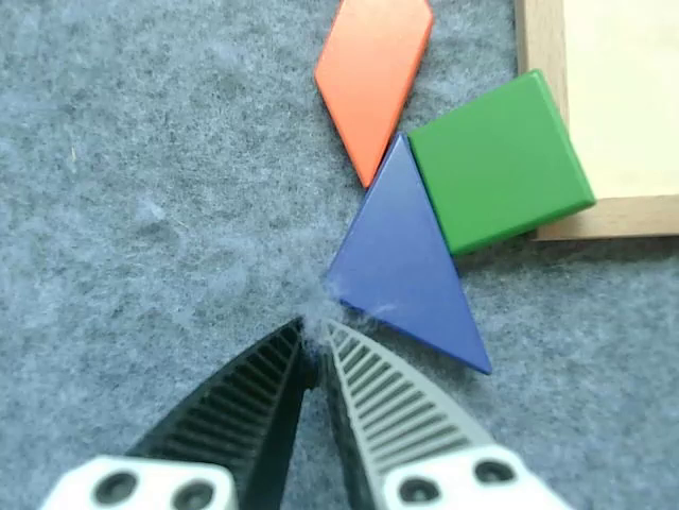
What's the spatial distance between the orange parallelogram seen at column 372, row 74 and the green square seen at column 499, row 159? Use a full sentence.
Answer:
The orange parallelogram seen at column 372, row 74 and the green square seen at column 499, row 159 sit about 4.0cm from each other.
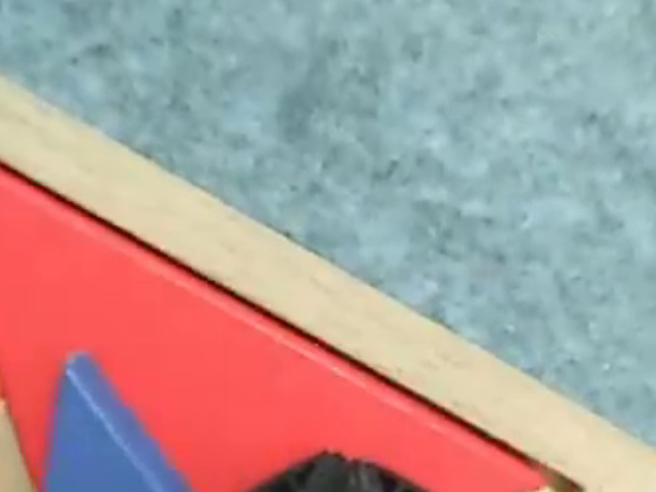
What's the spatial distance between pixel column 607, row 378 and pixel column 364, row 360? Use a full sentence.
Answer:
Pixel column 607, row 378 and pixel column 364, row 360 sit about 3.7cm from each other.
